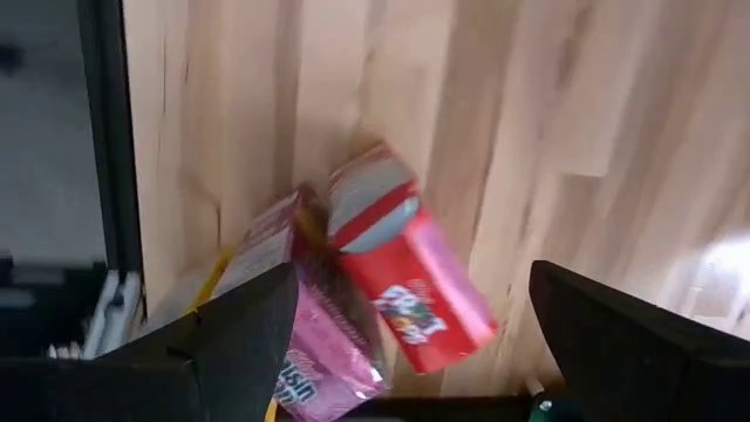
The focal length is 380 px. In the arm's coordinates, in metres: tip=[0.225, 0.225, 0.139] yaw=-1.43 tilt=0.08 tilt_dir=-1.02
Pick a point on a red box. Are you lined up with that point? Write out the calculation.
Red box: pixel (404, 276)
Where the gripper would land: (408, 239)
Offset right in the picture ≈ -0.001 m
Offset up in the picture ≈ -0.014 m
Picture right, in the arm's axes = (cos(yaw), sin(yaw)) = (cos(-1.43), sin(-1.43)) = (0.140, -0.990)
Picture up, in the arm's axes = (-sin(yaw), cos(yaw)) = (0.990, 0.140)
Move = offset right × picture right + offset up × picture up = -0.001 × (0.140, -0.990) + (-0.014) × (0.990, 0.140) = (-0.014, -0.001) m
Target = tip + move = (0.225, 0.225) + (-0.014, -0.001) = (0.211, 0.224) m
Length of the move = √((-0.014)² + (-0.001)²) = 0.014 m
Lined up (within 0.02 m)? 0.014 < 0.02, so yes
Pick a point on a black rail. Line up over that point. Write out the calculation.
Black rail: pixel (111, 152)
Where the gripper would land: (408, 239)
Offset right in the picture ≈ -0.165 m
Offset up in the picture ≈ 0.011 m
Picture right, in the arm's axes = (cos(yaw), sin(yaw)) = (cos(-1.43), sin(-1.43)) = (0.140, -0.990)
Picture up, in the arm's axes = (-sin(yaw), cos(yaw)) = (0.990, 0.140)
Move = offset right × picture right + offset up × picture up = -0.165 × (0.140, -0.990) + 0.011 × (0.990, 0.140) = (-0.012, 0.165) m
Target = tip + move = (0.225, 0.225) + (-0.012, 0.165) = (0.213, 0.390) m
Length of the move = √((-0.012)² + 0.165²) = 0.165 m
Already lined up (within 0.02 m)? 0.165 ≥ 0.02, so no
